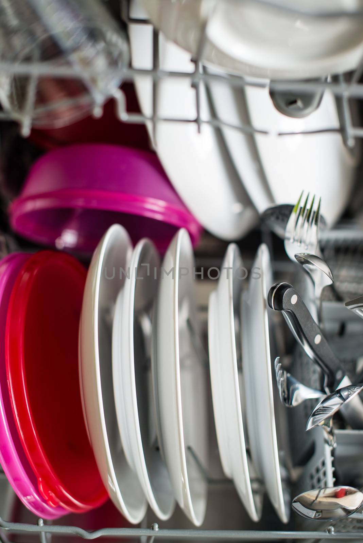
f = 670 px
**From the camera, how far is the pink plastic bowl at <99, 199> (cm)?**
60.1

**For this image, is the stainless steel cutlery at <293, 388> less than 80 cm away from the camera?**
Yes.

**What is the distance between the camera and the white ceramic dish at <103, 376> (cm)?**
57.1

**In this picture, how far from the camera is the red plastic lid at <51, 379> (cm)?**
57.9

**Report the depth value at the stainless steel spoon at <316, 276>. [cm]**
54.8

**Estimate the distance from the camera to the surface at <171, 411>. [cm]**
50.8

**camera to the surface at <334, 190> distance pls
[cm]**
65.5

